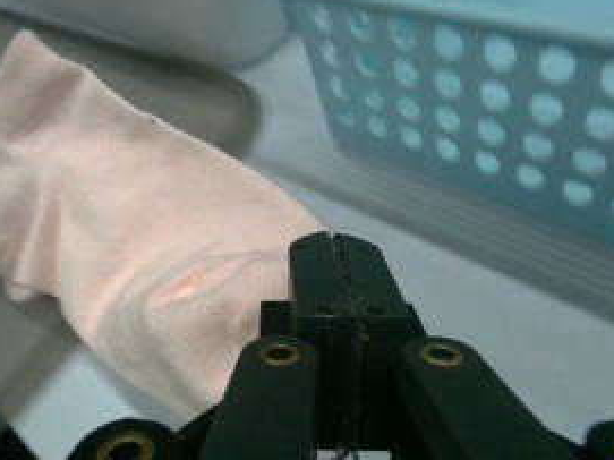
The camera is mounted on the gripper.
Tell which is farther away: the spot at 94,225 or the spot at 191,406.
the spot at 94,225

Let me know the depth of the spot at 481,89. (Unit: meters)
0.151 m

Which is farther away in this picture, the spot at 60,334 or the spot at 408,354?
the spot at 60,334

